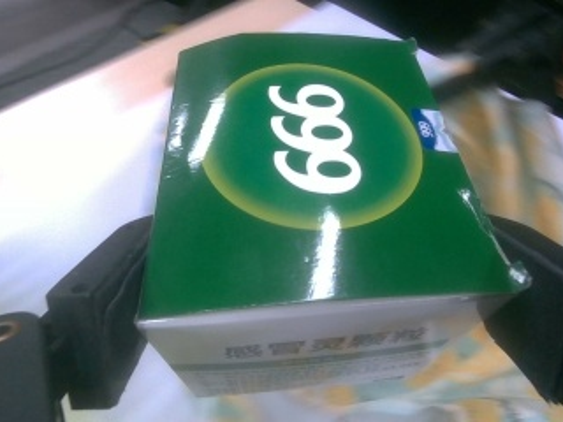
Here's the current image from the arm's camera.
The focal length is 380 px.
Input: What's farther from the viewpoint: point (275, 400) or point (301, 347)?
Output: Given point (275, 400) and point (301, 347), the farther one from the lens is point (275, 400).
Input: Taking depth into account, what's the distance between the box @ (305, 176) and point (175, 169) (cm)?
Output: Point (175, 169) lies at a distance from the box @ (305, 176) of about 2.7 centimetres.
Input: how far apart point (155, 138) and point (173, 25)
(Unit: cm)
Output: distance from point (155, 138) to point (173, 25) is roughly 151.8 centimetres
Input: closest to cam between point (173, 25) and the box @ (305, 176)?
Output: Comparing point (173, 25) and the box @ (305, 176), the smaller distance from the camera belongs to the box @ (305, 176).
